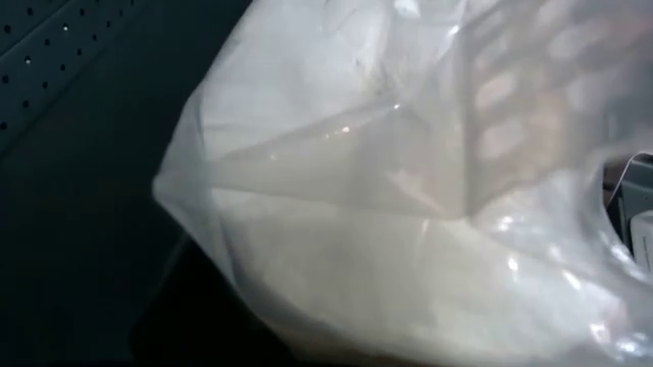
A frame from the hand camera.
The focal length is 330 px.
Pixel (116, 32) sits 35.9 cm from the camera.
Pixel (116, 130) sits 29.4 cm from the camera.
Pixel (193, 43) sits 37.0 cm from the camera.
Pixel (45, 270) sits 22.6 cm from the camera.
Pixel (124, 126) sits 29.6 cm from the camera.
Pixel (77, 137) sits 28.4 cm from the camera.
